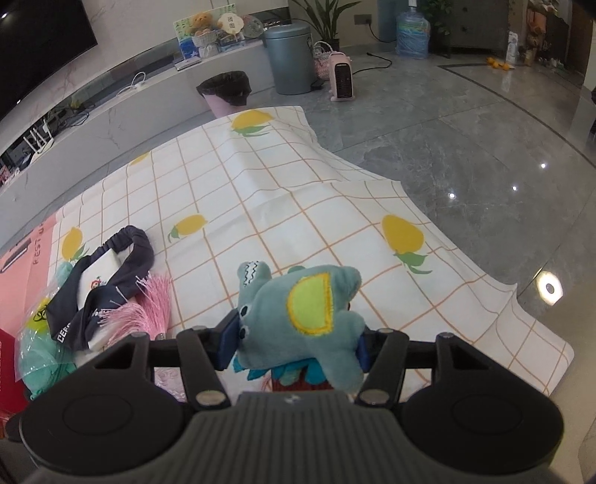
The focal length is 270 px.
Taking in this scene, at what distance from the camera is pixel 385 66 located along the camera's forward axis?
4.980 ft

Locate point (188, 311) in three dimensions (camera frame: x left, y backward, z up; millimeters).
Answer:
(92, -229, -53)

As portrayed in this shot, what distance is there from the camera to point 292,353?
0.10 m

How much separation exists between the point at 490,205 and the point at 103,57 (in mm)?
2006

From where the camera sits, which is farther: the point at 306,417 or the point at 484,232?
the point at 484,232

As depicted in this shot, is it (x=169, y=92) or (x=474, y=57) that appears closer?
(x=169, y=92)

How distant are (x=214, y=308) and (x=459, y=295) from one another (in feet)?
0.69

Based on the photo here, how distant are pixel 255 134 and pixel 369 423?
39.6 cm

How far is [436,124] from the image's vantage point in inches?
40.64

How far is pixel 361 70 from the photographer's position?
4.889 ft

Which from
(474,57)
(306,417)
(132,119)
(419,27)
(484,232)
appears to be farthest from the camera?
(474,57)

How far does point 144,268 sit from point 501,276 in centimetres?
80.7

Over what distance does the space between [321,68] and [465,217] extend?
1161 mm

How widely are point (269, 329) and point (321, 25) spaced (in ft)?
6.33

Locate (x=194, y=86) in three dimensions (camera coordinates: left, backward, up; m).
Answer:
(0.537, -1.257, 0.891)

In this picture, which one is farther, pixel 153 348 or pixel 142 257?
pixel 142 257

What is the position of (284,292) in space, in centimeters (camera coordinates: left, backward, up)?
(0.4, -11.4, -1.7)

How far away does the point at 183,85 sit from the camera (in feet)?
4.01

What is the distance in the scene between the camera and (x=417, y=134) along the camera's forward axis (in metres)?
1.00

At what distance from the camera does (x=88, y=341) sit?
208 mm

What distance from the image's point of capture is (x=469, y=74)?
142.9 cm

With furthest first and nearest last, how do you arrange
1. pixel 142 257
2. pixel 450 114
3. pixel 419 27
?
pixel 419 27, pixel 450 114, pixel 142 257

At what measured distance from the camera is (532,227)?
0.67 m
